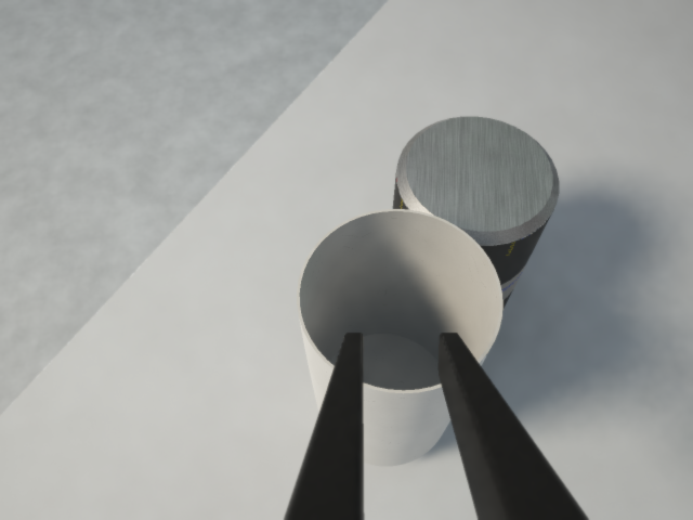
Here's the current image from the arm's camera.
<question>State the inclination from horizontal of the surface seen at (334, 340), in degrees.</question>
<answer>89°.</answer>
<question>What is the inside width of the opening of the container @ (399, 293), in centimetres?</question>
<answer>7 centimeters.</answer>
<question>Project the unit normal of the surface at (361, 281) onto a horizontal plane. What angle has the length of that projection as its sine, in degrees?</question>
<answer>90°.</answer>
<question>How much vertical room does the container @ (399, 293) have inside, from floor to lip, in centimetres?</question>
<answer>12 centimeters.</answer>
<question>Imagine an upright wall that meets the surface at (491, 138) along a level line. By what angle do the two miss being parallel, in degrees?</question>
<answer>90°.</answer>
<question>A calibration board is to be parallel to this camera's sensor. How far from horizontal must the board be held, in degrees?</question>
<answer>30°.</answer>
